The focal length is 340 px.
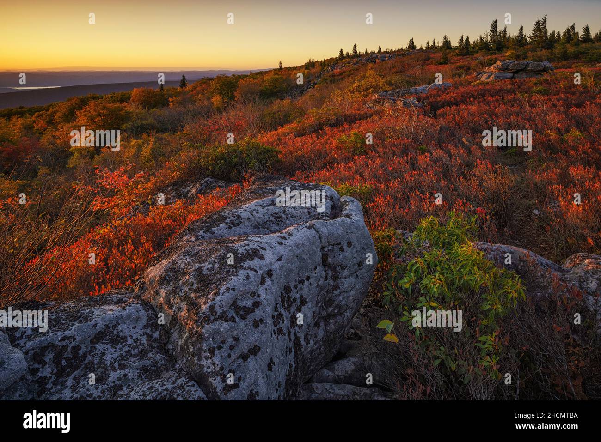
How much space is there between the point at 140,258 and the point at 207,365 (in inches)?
99.7

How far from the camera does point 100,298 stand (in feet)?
9.53

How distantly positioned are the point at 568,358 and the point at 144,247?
15.6 feet

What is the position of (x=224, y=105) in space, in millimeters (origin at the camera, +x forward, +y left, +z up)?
(29438, 6579, 9959)

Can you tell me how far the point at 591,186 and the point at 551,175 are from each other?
1.06 metres

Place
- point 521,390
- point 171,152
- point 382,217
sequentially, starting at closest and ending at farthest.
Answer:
point 521,390 → point 382,217 → point 171,152

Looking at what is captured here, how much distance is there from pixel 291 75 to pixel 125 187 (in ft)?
140

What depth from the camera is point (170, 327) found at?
8.46 ft

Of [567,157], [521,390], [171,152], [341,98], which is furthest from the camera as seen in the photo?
[341,98]

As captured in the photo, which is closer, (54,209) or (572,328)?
(572,328)

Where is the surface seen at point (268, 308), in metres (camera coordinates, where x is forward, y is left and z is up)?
(2.55, 0.24, -0.66)

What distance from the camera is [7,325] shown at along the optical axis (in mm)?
2469

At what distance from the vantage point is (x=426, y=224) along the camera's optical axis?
3.85m

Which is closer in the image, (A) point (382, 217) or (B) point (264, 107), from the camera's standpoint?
(A) point (382, 217)

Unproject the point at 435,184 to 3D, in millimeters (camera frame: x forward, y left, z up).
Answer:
(7230, -2873, 786)

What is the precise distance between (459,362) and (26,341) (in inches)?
128

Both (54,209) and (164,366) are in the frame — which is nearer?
(164,366)

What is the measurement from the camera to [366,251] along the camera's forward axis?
11.8ft

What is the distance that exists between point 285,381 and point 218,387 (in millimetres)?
653

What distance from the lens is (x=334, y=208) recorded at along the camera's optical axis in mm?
4312

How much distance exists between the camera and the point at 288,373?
271 centimetres

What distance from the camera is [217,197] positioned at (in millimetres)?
6762

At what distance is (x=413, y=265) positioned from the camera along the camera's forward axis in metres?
3.55
